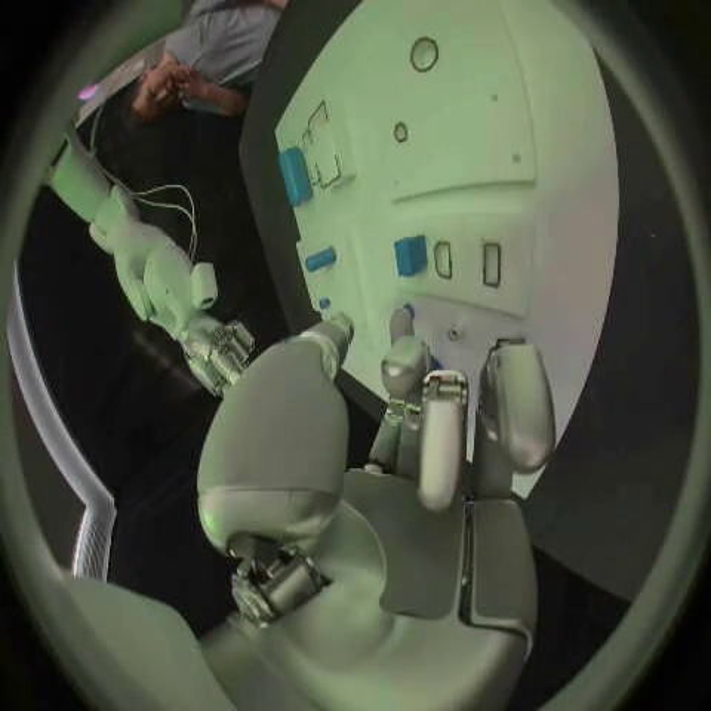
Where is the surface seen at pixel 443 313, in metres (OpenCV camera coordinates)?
(0.073, -0.029, 0.163)

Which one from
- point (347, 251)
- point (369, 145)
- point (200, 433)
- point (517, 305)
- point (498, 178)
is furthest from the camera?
point (200, 433)

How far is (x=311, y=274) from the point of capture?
0.317 metres

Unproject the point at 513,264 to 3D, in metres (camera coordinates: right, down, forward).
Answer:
(0.095, -0.045, 0.096)

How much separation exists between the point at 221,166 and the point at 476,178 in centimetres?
69.7

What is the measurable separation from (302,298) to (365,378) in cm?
20.2

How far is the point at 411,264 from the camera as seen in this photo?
135 millimetres

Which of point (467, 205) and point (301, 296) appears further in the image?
point (301, 296)

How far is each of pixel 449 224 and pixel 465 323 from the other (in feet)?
0.211

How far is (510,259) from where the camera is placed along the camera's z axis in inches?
3.81

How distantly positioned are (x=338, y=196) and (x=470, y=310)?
168mm

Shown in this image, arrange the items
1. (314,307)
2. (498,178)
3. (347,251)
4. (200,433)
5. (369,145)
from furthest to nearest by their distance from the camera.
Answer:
(200,433) → (314,307) → (347,251) → (369,145) → (498,178)

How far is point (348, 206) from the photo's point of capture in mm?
192

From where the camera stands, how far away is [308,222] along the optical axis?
263 mm

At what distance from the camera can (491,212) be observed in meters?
0.096

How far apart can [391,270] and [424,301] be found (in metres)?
0.039

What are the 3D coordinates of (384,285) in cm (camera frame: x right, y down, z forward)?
(2.7, -5.9, 20.4)

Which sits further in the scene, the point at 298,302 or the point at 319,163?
the point at 298,302

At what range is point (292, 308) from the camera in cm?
50.0

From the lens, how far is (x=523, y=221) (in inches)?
3.23

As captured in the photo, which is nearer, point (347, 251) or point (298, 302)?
point (347, 251)

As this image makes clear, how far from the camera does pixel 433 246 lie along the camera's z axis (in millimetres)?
137
